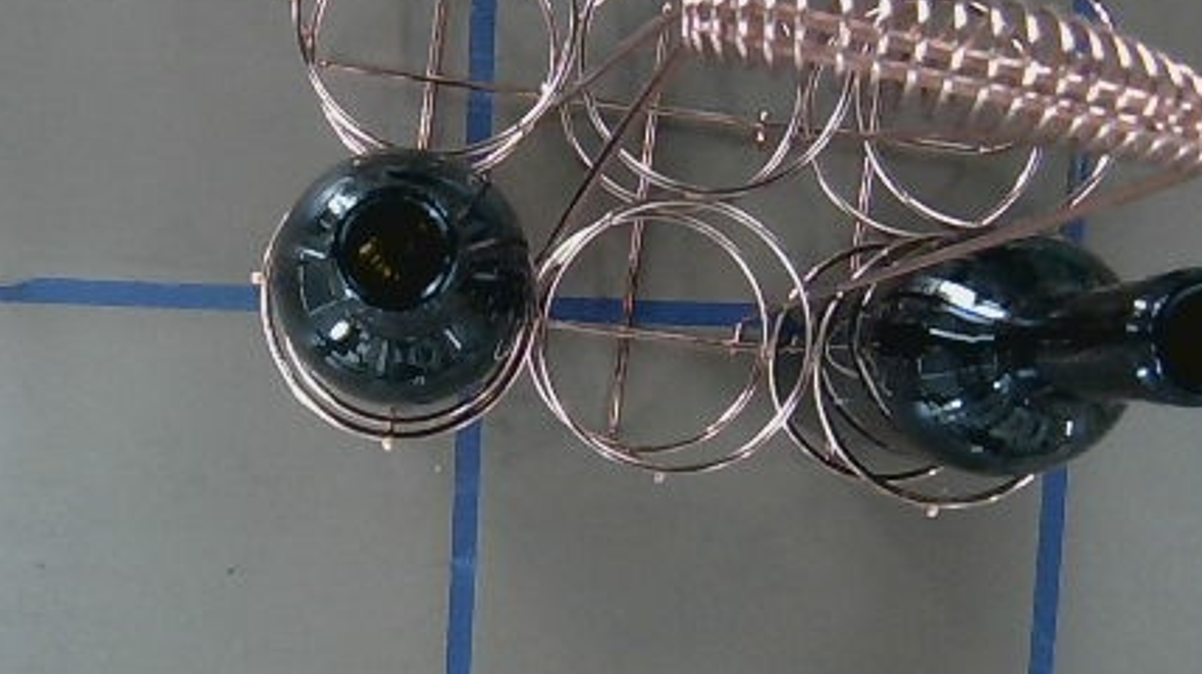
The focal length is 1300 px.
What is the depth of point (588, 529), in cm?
52.0
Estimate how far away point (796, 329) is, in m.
0.507
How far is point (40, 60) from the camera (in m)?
0.500
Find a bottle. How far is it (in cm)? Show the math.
Pixel: (1006, 358)
Edges: (1029, 240), (1098, 439)
Size in the image = √((1098 − 1029)² + (439 − 240)²) = 211 px
True size ≈ 5.6 cm
Depth = focal length × true size / size in the image = 1300 × 5.6 / 211 = 34.5 cm
